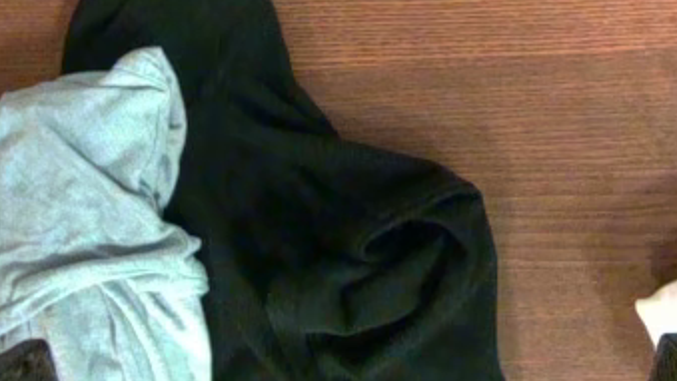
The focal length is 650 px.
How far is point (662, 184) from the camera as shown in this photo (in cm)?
30.3

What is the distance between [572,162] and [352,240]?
11.4 cm

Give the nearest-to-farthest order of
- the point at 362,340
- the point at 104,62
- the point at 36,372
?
the point at 36,372
the point at 362,340
the point at 104,62

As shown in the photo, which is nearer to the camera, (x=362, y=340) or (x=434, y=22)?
(x=362, y=340)

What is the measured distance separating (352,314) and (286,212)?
0.061 m

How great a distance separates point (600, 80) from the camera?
0.305 meters

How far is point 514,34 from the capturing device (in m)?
0.309

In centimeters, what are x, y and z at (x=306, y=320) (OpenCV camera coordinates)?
(-1.3, 5.5, 28.2)

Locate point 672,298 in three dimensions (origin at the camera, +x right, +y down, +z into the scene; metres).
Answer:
(0.154, 0.050, 0.297)

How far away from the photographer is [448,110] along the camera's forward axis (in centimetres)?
31.4

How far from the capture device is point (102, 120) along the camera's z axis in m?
0.286

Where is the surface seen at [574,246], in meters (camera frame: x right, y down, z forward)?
(0.113, 0.026, 0.308)

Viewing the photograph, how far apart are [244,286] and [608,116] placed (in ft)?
0.621

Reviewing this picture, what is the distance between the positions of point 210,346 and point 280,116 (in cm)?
11.4

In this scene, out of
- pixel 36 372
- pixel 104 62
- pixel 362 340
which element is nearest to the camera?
pixel 36 372

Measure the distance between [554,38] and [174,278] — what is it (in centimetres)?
21.1

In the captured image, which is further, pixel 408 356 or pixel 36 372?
pixel 408 356

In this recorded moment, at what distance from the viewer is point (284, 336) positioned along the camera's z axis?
30.1cm

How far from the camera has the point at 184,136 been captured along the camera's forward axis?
0.308 metres

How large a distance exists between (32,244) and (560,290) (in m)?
0.244

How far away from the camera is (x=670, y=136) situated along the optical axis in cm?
30.2

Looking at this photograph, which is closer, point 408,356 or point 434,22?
point 408,356

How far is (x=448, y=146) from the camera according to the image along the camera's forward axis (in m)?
0.314
